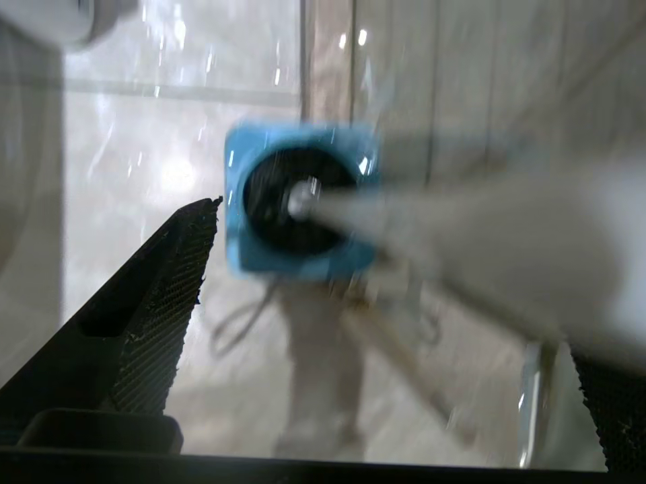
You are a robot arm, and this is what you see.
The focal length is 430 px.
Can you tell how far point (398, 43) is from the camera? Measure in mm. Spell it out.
Four hundred twenty-one millimetres.

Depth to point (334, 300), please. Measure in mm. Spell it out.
Four hundred ninety-five millimetres.

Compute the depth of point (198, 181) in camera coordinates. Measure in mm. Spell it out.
Four hundred thirty millimetres.

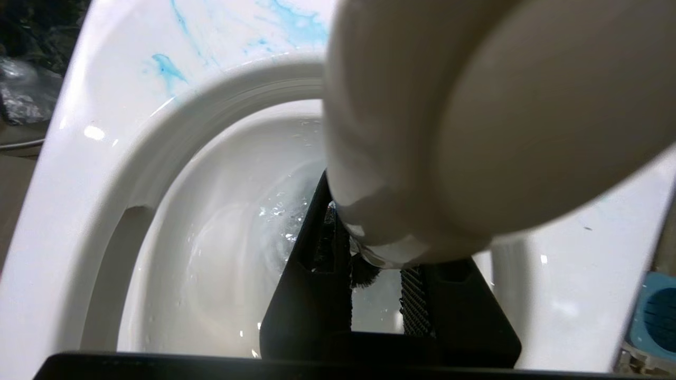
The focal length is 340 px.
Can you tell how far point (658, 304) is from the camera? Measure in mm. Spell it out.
Four hundred fifty-nine millimetres.

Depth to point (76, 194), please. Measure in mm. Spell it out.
Two hundred nineteen millimetres.

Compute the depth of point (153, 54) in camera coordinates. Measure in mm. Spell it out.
Two hundred twenty-eight millimetres.

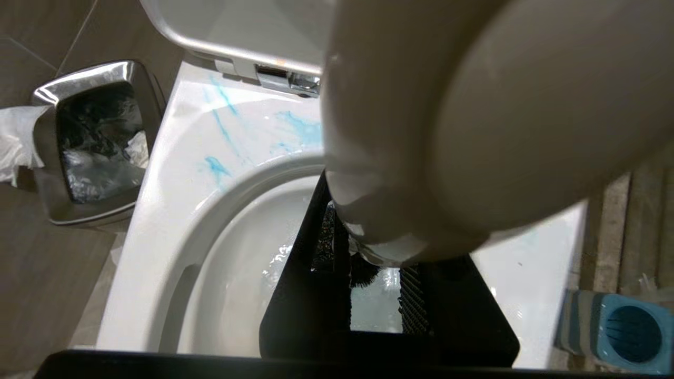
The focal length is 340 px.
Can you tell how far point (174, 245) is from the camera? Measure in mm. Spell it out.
Three hundred five millimetres.

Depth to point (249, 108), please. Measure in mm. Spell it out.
Three hundred thirty-two millimetres.

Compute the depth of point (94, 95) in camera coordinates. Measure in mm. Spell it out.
Five hundred twenty-four millimetres.

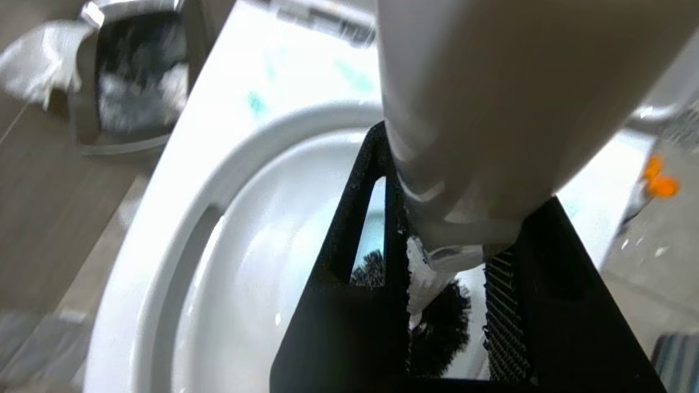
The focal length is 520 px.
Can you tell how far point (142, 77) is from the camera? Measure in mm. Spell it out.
Seven hundred eighty millimetres.

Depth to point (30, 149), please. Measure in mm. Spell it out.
Seven hundred fifty-seven millimetres.

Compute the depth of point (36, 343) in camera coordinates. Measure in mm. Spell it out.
Seven hundred fifty-eight millimetres.

